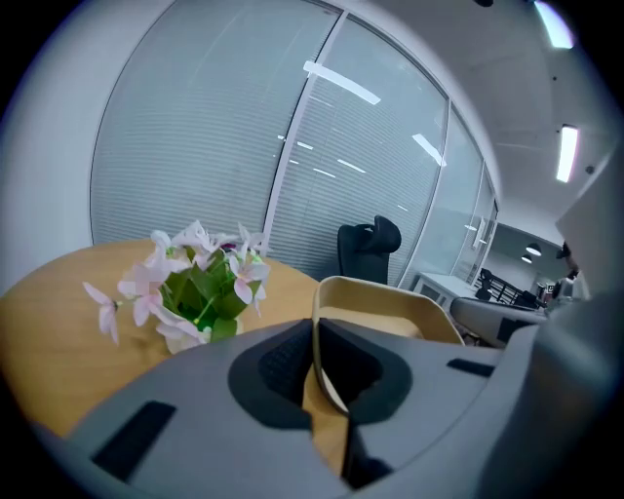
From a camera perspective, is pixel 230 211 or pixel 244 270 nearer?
pixel 244 270

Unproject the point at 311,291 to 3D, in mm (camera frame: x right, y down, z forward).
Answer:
(-6, 134, 454)

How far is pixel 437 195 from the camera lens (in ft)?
3.020

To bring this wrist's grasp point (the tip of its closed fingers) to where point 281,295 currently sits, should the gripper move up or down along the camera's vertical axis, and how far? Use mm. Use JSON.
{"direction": "down", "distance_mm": 73}

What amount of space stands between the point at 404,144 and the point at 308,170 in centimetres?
63.3

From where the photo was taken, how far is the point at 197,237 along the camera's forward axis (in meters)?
0.170

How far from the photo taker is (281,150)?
54.4 centimetres

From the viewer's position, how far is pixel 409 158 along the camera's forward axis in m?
0.732

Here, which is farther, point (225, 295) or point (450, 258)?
point (450, 258)

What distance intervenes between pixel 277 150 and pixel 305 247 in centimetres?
46.5

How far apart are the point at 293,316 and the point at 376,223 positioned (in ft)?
1.508

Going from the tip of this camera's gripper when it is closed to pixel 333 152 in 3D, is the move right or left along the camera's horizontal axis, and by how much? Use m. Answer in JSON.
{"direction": "right", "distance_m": 0.088}

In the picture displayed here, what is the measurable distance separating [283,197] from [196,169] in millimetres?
391

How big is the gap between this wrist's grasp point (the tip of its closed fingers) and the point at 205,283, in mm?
138

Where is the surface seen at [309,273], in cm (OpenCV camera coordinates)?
(-2.1, 13.2, 80.9)

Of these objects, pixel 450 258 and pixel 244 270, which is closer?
pixel 244 270

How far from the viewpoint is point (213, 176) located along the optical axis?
498 mm

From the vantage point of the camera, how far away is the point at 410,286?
1210 millimetres

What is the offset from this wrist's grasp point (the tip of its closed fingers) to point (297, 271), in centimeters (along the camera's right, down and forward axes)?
(-6.9, 3.2, 46.0)

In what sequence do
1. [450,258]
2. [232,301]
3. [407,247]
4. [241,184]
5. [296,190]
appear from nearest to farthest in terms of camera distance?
[232,301] < [241,184] < [296,190] < [407,247] < [450,258]

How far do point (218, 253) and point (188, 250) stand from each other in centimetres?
4.6

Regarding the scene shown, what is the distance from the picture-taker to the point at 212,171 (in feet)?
1.600

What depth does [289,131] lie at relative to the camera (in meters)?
0.511

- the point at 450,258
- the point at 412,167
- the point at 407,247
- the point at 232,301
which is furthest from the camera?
the point at 450,258

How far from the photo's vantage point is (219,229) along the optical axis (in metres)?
0.583

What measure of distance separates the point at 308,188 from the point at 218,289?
23.20 inches

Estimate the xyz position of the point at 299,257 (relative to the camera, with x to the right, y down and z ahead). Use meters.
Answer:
(-0.070, 0.042, 0.758)
